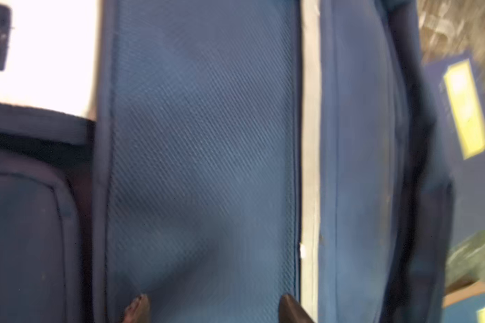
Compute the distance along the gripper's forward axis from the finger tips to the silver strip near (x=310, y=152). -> The silver strip near (x=310, y=152): 5.6 centimetres.
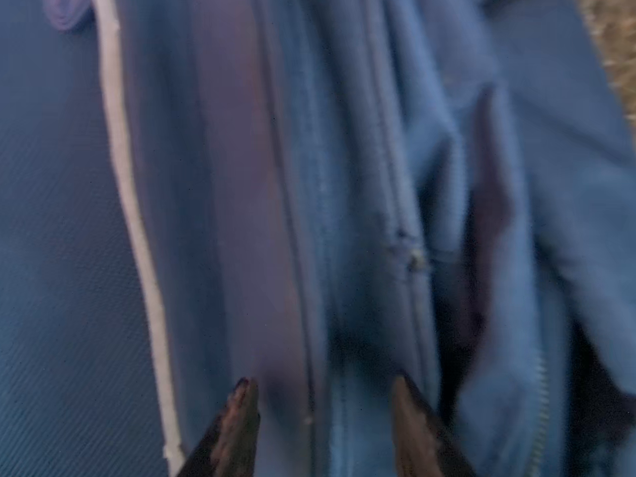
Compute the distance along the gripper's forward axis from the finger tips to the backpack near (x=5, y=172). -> The backpack near (x=5, y=172): 5.9 centimetres.
